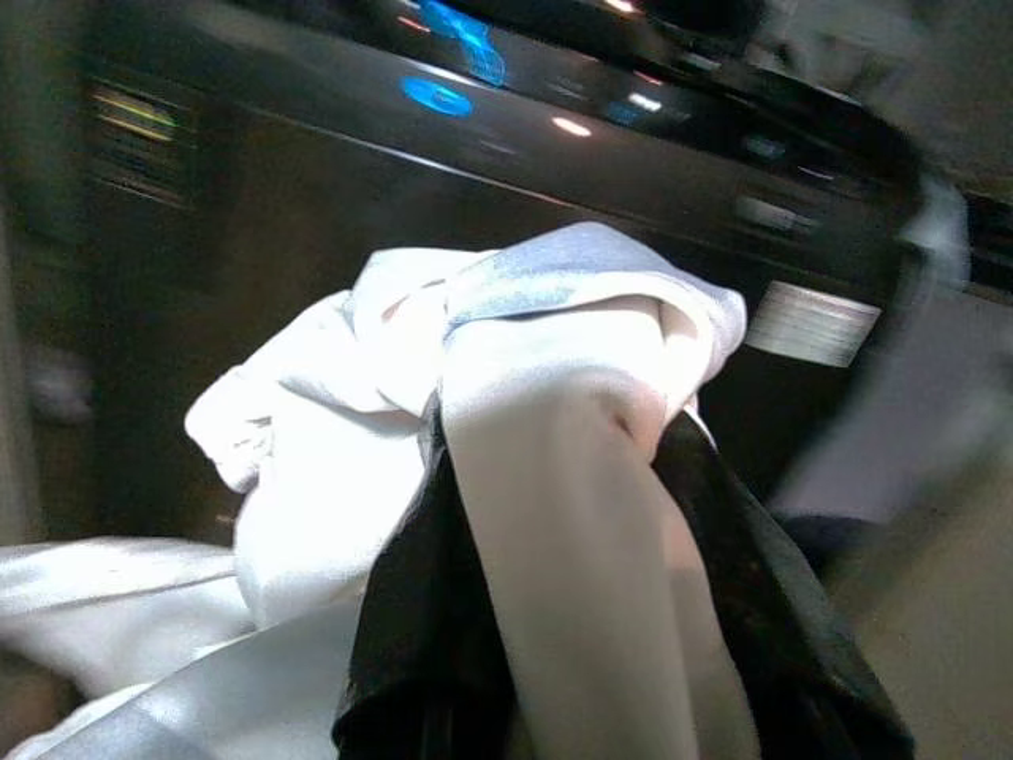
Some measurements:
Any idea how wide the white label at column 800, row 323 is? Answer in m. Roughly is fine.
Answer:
roughly 0.05 metres
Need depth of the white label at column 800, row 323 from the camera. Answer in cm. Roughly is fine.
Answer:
It's roughly 42 centimetres from the lens.
